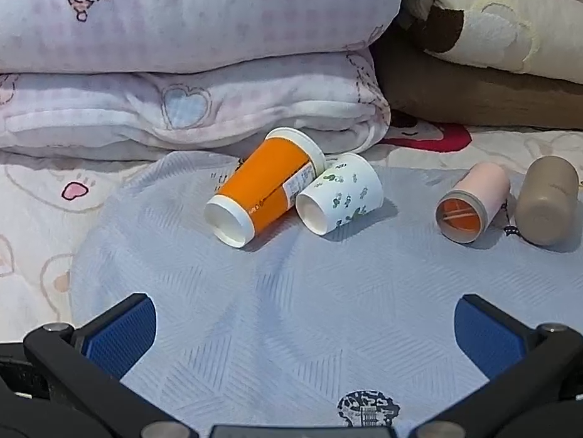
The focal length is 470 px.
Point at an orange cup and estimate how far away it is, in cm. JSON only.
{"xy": [261, 190], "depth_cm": 48.9}
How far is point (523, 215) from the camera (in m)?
0.51
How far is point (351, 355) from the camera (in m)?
0.39
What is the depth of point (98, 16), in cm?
50.2
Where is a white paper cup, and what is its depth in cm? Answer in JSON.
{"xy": [348, 190], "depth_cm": 50.5}
